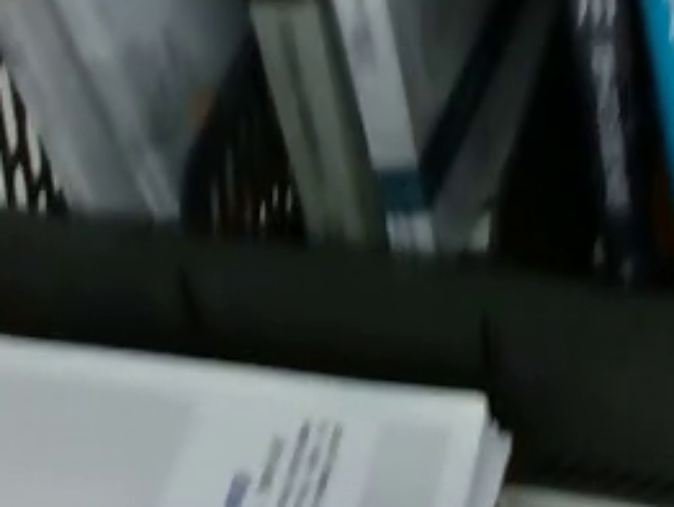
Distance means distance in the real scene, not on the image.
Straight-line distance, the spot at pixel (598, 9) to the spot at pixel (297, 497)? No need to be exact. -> 0.14 metres
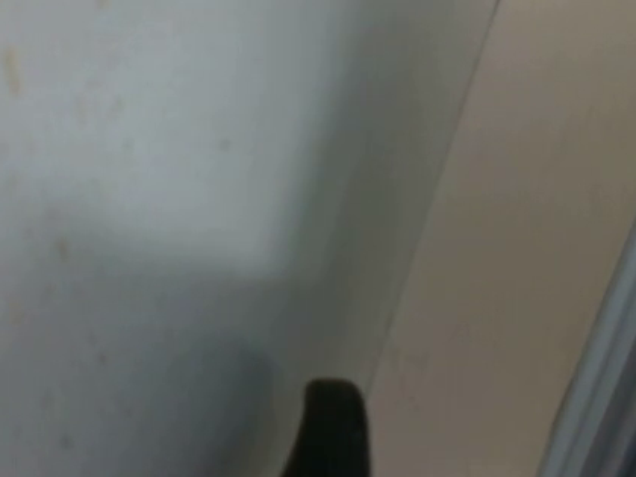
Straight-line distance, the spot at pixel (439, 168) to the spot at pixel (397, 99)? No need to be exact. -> 0.04 metres
